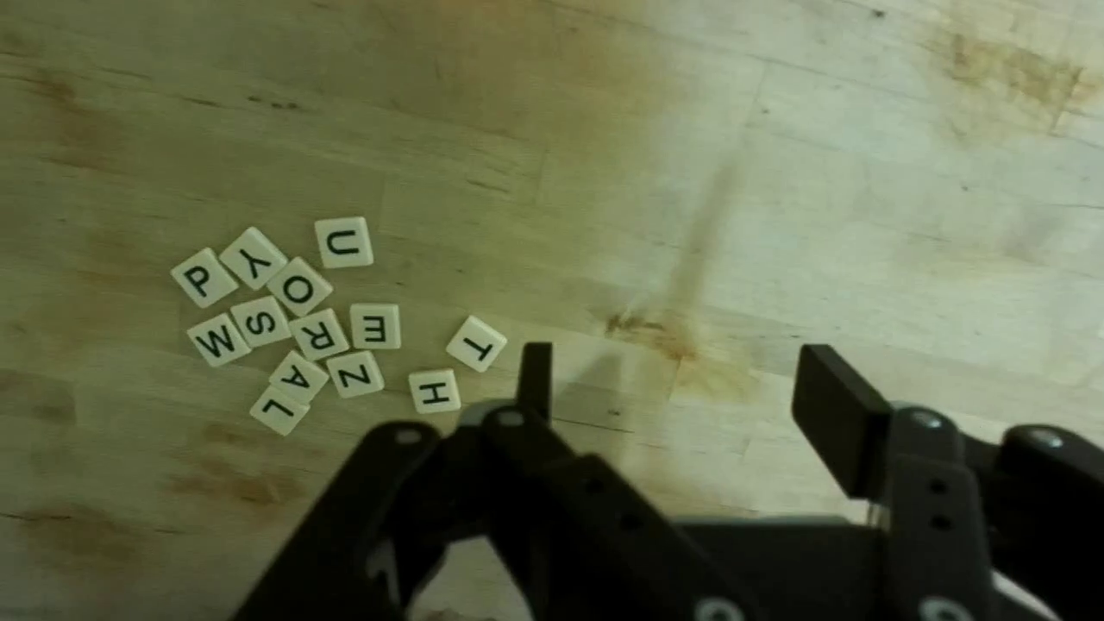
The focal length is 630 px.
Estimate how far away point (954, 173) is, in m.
0.237
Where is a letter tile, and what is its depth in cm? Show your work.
Pixel: (319, 334)
Edge pixels: (296, 343), (341, 327)
Apparent size = √((341 − 296)² + (343 − 327)²) = 48 px
Real size ≈ 2.0 cm
Depth = focal length × real size / apparent size = 630 × 2.0 / 48 = 26.2 cm
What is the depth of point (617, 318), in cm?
25.7
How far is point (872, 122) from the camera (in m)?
0.229
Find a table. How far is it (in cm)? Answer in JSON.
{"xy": [777, 258], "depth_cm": 24.9}
